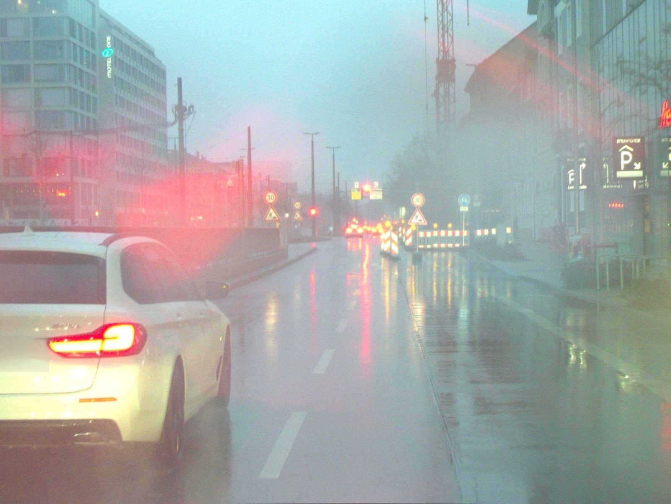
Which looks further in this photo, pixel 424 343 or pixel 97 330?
pixel 424 343

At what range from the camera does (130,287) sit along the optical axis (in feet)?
24.4

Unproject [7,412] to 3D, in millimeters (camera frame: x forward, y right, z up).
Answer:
(7286, -1657, -804)

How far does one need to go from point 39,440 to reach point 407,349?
5759cm

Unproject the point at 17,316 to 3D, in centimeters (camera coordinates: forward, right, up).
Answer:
(731, -161, -33)

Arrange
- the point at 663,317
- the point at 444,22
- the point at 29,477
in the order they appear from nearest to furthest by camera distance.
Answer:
1. the point at 29,477
2. the point at 663,317
3. the point at 444,22

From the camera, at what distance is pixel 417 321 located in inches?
2529

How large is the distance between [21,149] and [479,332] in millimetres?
66655

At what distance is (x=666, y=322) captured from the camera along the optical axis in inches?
951

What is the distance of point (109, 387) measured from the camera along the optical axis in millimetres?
7337

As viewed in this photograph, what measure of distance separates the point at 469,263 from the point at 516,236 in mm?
9196

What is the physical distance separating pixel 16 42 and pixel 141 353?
5.71 ft

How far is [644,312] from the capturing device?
26907 millimetres

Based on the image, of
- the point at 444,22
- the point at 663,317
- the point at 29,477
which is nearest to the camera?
the point at 29,477

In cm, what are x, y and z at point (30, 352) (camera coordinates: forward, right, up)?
(729, -154, -50)

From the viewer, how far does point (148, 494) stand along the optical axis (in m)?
7.27

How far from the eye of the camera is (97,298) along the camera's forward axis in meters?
7.55

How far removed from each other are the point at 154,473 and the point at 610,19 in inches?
2210

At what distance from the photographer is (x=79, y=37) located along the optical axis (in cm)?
749

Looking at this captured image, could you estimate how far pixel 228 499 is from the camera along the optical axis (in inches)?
293

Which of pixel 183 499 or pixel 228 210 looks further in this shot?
pixel 228 210

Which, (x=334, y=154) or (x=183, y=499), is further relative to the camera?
(x=334, y=154)

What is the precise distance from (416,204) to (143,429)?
56.8 meters
